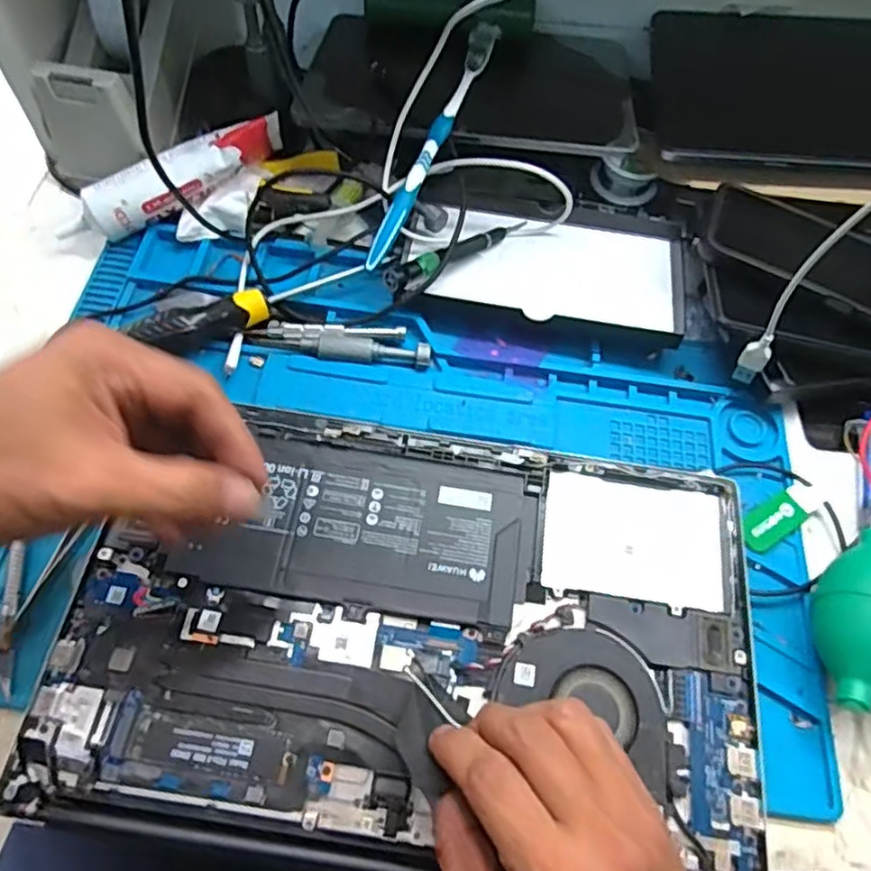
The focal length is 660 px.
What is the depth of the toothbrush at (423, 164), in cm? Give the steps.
Edges: (489, 23), (371, 271)
Physical size across the line of sight ≈ 18.4 cm
Apparent size = √((489 − 371)² + (271 − 23)²) = 275 px
Distance from the camera = focal length × physical size ÷ apparent size = 660 × 18.4 ÷ 275 = 44.2 cm
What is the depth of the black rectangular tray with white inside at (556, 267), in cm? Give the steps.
Edges: (431, 285), (685, 326)
Physical size across the line of sight ≈ 18.4 cm
Apparent size = √((685 − 431)² + (326 − 285)²) = 257 px
Distance from the camera = focal length × physical size ÷ apparent size = 660 × 18.4 ÷ 257 = 47.3 cm
